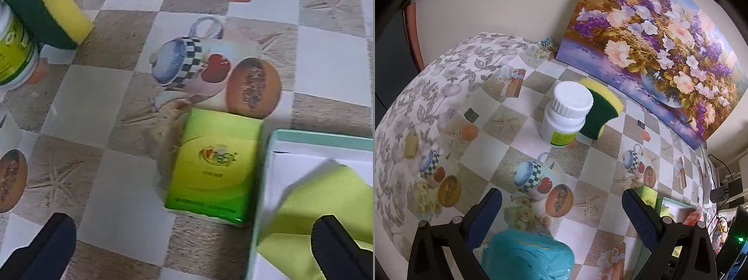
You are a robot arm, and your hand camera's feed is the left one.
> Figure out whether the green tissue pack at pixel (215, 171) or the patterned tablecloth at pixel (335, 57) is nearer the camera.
The green tissue pack
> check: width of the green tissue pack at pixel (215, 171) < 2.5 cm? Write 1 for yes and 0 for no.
0
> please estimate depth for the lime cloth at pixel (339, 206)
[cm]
About 16.4 cm
